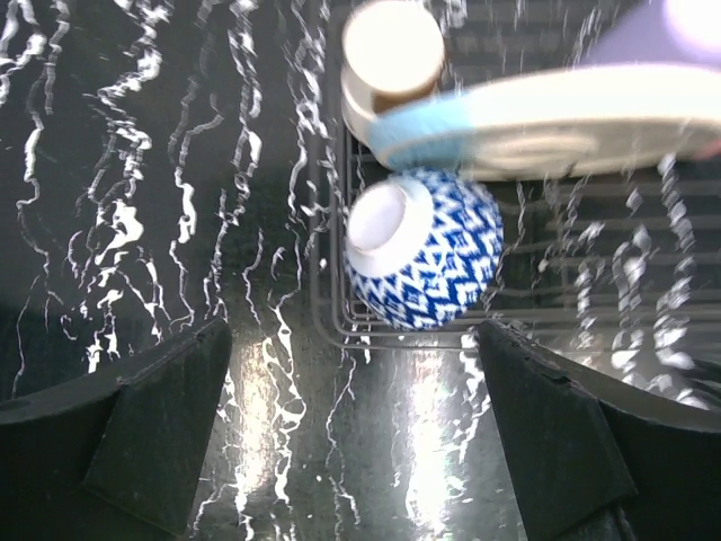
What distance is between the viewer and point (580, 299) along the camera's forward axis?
0.37m

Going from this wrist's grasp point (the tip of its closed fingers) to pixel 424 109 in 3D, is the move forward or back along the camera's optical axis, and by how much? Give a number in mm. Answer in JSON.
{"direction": "forward", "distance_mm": 67}

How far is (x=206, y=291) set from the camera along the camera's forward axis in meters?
0.37

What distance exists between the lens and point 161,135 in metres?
0.39

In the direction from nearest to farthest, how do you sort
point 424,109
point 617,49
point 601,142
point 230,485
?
1. point 424,109
2. point 601,142
3. point 617,49
4. point 230,485

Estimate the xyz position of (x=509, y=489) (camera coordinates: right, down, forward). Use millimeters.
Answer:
(120, 174, 353)

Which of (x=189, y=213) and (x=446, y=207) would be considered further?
(x=189, y=213)

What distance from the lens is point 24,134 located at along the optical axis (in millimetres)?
387

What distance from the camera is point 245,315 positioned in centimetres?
36.9

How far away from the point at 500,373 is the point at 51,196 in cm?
41.3

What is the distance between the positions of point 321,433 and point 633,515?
12.26 inches

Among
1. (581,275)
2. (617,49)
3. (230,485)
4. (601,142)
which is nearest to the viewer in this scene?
(601,142)

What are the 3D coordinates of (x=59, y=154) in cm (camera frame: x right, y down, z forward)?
(-26.8, -10.6, 38.5)

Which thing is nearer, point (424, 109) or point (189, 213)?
point (424, 109)

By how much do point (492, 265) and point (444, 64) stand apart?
226 millimetres

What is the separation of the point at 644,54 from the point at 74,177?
442 millimetres

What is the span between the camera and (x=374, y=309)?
0.29 meters

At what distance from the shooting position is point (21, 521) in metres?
0.06

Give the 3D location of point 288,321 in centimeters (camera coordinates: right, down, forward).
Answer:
(-6.1, 3.9, 36.8)

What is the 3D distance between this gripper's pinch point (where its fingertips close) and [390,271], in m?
0.12

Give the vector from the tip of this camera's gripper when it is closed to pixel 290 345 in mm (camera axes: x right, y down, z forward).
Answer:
(-58, 40, 216)

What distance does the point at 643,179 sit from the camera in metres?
0.39

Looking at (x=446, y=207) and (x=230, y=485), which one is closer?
(x=446, y=207)

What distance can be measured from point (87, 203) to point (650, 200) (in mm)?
495

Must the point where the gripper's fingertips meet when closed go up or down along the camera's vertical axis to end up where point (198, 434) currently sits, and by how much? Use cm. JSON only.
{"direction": "down", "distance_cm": 2.5}

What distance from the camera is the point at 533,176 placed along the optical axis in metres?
0.36

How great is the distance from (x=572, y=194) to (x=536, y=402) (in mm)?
332
